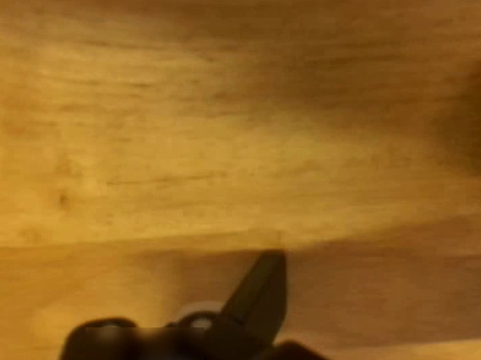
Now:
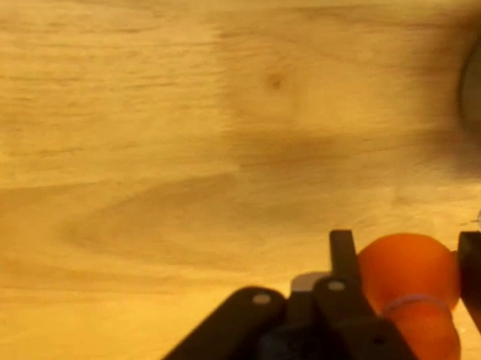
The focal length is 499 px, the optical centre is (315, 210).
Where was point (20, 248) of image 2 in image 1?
hidden
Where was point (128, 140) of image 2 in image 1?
[305, 158]
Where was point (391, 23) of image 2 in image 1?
out of view
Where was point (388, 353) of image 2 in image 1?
on the gripper
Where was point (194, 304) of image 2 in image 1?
out of view
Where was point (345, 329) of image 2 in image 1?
on the gripper
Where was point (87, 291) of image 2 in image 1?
out of view
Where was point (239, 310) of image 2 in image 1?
on the gripper
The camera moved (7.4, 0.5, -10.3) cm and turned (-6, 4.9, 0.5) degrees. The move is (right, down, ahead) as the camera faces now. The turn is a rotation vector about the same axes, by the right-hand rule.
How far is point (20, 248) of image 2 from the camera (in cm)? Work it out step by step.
Match in image 1: hidden, so can't triangulate
Estimated depth ≈ 26.1 cm
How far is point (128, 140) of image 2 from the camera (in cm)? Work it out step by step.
Match in image 1: (305, 158)
Lens distortion: small
With the camera's turn undone = (305, 158) rotated by (6, -4.9, -0.5) degrees = (261, 104)
Shift in x = 261 − 128 = 133 px
Pixels from centre = 261 − 315 = -54 px
Depth = (focal length × move right − pixels from centre × move ahead) ÷ shift = (499 × 7.4 − (-54) × (-10.3)) ÷ 133 = (3692.6 − 556.2) ÷ 133 = 3136.4 ÷ 133 = 23.6 cm
